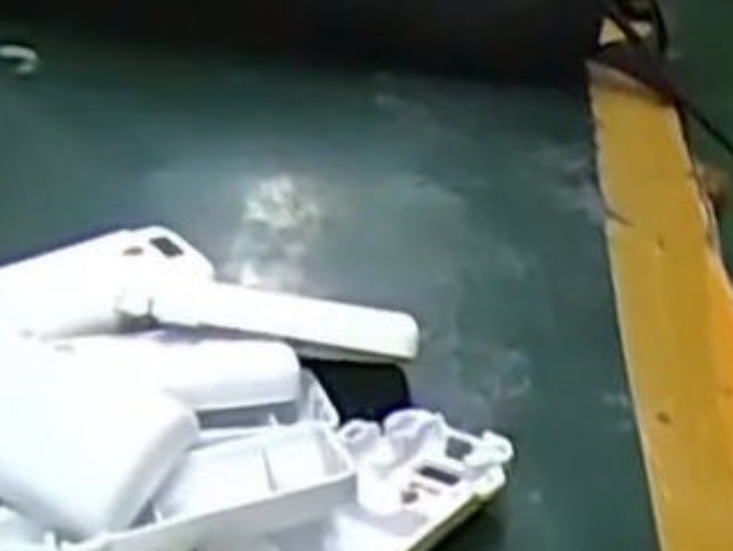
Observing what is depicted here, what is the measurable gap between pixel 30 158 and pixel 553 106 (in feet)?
0.79

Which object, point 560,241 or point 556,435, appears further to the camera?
point 560,241

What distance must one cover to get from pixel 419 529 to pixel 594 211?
229mm

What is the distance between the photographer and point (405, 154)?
67.6 centimetres

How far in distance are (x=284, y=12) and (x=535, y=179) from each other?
146 mm

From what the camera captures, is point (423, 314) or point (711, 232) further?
point (711, 232)

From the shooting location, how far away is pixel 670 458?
49.4 cm

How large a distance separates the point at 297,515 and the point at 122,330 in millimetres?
101

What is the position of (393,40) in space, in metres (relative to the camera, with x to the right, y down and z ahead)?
(0.013, -0.108, 0.726)

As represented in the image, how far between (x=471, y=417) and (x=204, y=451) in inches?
3.79

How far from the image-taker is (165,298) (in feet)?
1.58

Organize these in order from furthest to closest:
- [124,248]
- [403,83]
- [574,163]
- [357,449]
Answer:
[403,83]
[574,163]
[124,248]
[357,449]

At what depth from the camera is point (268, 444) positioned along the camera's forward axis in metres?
0.45

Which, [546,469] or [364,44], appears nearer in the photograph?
[546,469]

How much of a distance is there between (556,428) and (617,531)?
4.6 centimetres

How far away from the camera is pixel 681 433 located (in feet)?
1.66

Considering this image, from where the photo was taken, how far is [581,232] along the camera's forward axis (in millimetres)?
613

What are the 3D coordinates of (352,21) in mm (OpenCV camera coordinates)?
(-6, -116, 719)

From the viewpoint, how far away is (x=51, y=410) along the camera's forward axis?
450 millimetres

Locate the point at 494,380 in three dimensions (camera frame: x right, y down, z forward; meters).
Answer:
(0.042, 0.034, 0.519)

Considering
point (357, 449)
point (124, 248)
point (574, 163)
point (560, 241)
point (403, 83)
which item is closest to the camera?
point (357, 449)

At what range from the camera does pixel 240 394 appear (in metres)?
0.47

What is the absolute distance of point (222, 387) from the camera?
1.515 feet
